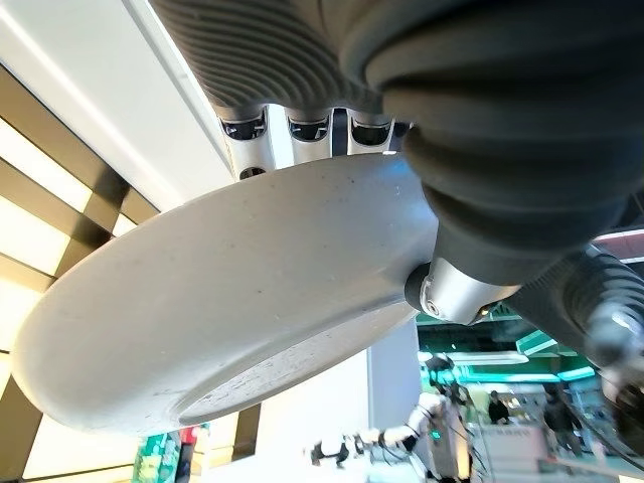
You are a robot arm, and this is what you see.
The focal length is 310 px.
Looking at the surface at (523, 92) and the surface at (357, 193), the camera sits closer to the surface at (523, 92).
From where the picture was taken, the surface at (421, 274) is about 11.1 cm away.
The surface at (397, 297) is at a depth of 11.2 cm.
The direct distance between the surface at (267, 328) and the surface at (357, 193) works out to 4.9 cm.
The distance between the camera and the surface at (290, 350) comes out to 20.8 cm.
